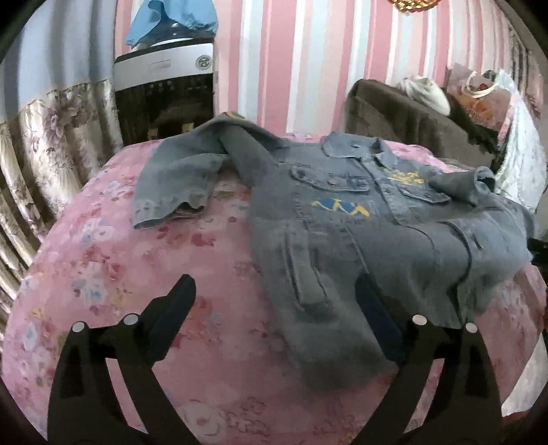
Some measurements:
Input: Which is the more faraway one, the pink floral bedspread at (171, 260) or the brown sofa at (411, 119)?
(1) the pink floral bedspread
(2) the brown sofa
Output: 2
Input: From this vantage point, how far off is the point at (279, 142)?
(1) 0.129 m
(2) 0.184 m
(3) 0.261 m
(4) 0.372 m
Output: 4
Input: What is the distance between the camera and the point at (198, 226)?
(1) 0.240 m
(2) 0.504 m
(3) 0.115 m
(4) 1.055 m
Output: 1
